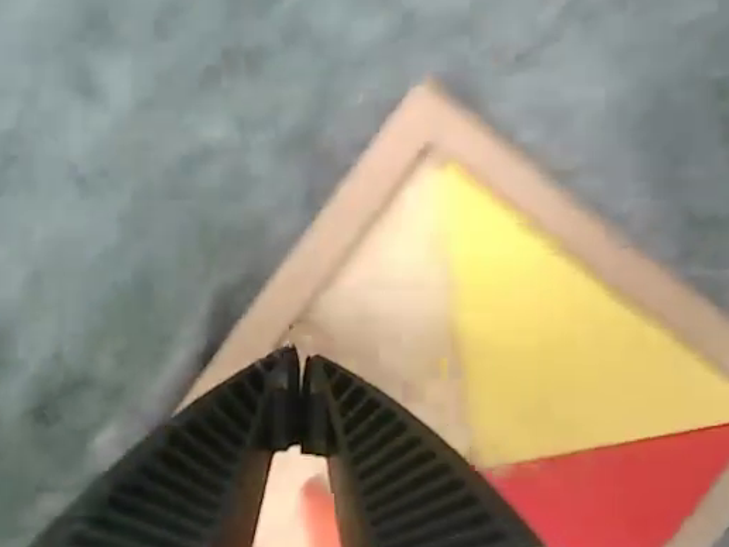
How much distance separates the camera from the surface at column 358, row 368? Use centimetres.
15.0 centimetres
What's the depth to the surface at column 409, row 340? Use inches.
5.9 inches
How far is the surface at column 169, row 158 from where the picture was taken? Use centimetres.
14.3 centimetres
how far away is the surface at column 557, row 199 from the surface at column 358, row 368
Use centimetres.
5.9 centimetres
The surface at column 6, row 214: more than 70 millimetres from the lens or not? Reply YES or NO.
YES
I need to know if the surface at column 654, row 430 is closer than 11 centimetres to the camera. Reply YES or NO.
NO
